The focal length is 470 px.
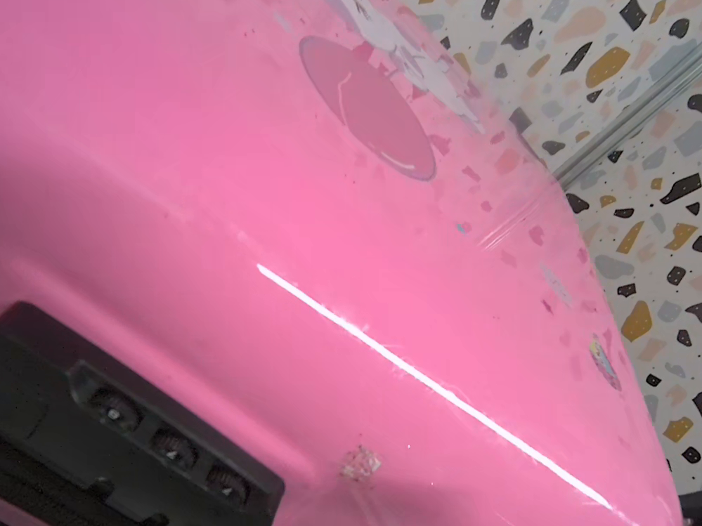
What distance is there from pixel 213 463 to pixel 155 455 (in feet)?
0.044

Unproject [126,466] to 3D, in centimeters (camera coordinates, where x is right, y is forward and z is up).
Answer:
(-5.2, 10.6, -4.5)

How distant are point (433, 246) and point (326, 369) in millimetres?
69

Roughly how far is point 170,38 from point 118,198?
0.050m

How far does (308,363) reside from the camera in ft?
0.357

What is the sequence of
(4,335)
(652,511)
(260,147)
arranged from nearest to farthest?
(4,335)
(260,147)
(652,511)

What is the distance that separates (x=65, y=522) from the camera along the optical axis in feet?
0.426

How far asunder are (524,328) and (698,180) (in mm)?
779

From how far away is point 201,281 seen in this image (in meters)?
0.101

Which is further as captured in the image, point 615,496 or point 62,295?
point 615,496

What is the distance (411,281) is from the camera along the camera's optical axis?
0.134 metres

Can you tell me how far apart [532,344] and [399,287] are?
6.9 cm

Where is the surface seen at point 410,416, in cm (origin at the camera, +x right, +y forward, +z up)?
(1.5, 11.5, -3.7)

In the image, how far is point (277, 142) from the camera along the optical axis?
12.9 centimetres

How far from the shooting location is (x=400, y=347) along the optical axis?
0.113 metres

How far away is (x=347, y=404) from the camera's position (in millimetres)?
113

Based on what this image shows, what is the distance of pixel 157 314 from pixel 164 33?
0.068 meters

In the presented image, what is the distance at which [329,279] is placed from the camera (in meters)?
0.109

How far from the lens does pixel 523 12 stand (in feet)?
2.142

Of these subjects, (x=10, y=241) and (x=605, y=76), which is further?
(x=605, y=76)

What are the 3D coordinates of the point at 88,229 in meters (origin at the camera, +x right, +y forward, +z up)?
(-0.053, 0.097, 0.006)

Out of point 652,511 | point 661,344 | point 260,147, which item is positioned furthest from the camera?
point 661,344

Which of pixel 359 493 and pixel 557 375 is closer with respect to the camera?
pixel 359 493
